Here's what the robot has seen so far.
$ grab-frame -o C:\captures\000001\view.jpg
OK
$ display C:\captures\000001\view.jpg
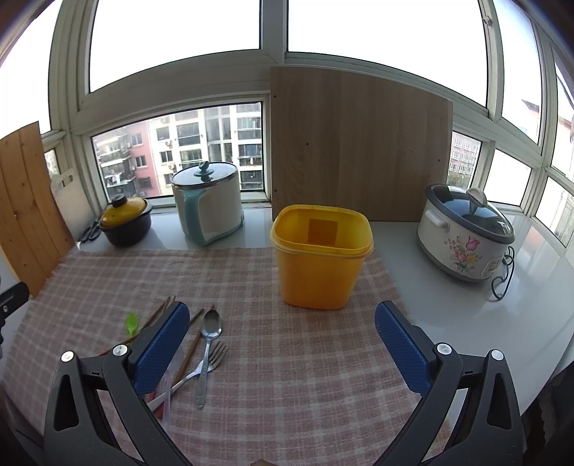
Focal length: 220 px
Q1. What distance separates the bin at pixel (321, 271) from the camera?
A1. 29.9 centimeters

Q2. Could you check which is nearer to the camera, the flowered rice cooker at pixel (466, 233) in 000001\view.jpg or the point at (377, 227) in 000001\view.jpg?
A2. the flowered rice cooker at pixel (466, 233) in 000001\view.jpg

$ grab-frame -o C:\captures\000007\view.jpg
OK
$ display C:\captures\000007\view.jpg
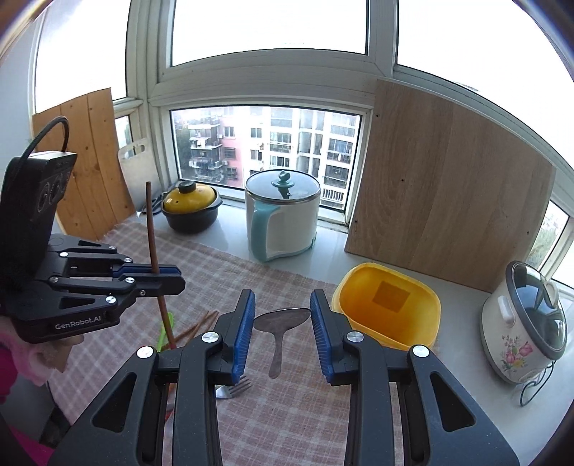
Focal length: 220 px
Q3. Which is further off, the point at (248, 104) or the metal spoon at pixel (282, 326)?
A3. the point at (248, 104)

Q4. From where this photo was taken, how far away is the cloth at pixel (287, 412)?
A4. 24.5 centimeters

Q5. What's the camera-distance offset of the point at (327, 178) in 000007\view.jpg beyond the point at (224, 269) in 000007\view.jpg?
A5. 13.4 centimeters

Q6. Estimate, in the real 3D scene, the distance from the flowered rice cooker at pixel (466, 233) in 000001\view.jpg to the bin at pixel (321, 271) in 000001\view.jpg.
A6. 32.4 centimeters

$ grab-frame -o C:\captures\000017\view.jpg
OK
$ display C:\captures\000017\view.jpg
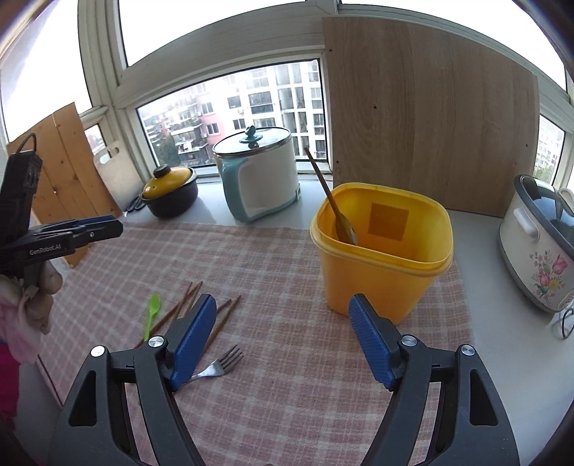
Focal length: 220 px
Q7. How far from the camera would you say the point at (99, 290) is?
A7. 36.7 centimeters

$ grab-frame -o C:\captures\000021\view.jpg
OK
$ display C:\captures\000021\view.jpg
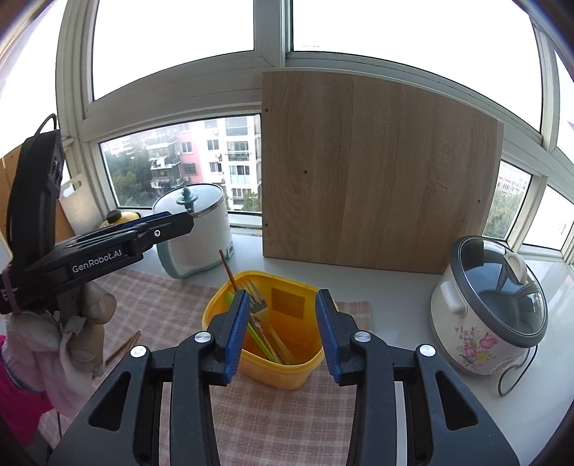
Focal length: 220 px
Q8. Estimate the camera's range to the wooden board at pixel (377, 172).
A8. 38.8 centimeters

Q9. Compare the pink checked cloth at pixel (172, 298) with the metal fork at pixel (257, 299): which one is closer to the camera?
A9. the metal fork

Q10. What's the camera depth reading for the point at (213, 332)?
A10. 8.2 centimeters

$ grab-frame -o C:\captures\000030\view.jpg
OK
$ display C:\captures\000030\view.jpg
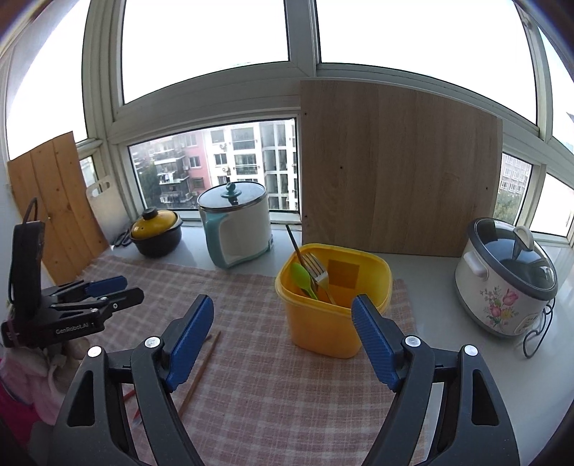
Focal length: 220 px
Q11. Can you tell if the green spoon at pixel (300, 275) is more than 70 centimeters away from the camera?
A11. no

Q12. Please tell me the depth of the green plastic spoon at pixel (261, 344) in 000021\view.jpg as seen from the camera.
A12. 27.1 centimeters

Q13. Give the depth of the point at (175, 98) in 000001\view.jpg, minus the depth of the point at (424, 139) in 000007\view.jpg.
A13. 10.2 centimeters

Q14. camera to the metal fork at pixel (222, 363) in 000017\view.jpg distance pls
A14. 24.7 centimeters

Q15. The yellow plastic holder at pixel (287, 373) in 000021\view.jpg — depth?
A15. 18.2 centimeters

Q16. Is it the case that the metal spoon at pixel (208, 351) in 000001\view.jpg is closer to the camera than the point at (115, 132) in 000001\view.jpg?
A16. yes

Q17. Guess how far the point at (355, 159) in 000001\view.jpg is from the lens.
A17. 52.6 centimeters

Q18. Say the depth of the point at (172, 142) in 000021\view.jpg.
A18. 53.9 centimeters

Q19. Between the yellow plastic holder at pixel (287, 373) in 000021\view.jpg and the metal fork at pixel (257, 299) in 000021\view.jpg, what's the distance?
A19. 11.3 centimeters

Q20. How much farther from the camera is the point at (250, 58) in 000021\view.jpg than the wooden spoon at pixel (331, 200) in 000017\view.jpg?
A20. 9.6 centimeters

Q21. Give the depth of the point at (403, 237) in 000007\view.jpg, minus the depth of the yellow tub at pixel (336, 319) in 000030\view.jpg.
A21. 21.9 centimeters

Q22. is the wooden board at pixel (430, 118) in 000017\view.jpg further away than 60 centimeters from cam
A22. no

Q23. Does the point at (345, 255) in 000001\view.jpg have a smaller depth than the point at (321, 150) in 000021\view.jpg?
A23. yes

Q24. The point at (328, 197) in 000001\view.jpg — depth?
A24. 57.3 centimeters

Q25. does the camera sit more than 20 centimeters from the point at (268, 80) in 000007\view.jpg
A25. yes

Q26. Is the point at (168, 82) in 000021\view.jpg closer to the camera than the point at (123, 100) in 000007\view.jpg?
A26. yes

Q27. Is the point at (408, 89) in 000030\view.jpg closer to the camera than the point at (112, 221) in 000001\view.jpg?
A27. yes

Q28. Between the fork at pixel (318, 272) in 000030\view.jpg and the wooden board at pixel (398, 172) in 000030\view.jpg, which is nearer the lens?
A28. the fork

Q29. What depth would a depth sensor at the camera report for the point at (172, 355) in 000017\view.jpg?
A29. 6.6 centimeters

